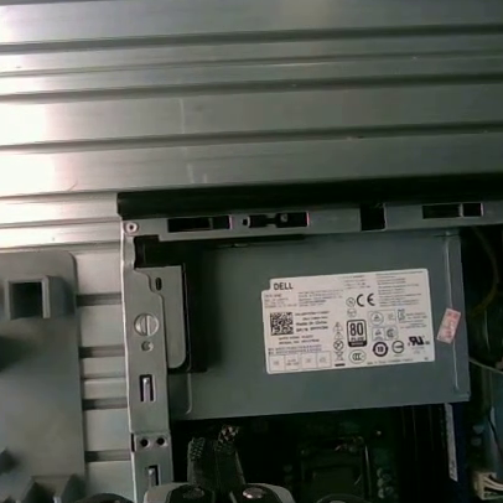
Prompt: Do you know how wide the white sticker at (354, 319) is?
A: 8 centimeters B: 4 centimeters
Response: B

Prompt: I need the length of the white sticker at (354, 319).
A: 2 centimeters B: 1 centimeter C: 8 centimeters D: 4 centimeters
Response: C

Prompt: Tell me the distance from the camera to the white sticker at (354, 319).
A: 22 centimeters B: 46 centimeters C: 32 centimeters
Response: A

